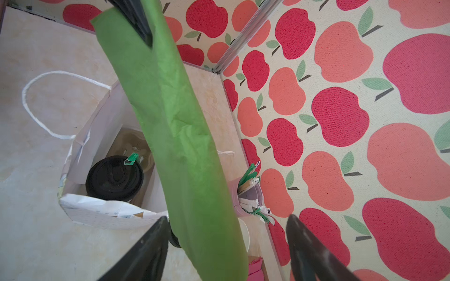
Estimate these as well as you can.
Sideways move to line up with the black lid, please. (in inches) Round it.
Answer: left: 8
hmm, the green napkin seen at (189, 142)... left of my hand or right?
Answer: left
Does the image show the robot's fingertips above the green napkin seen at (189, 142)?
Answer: no
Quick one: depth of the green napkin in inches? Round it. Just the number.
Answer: 4
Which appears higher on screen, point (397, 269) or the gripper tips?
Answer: the gripper tips
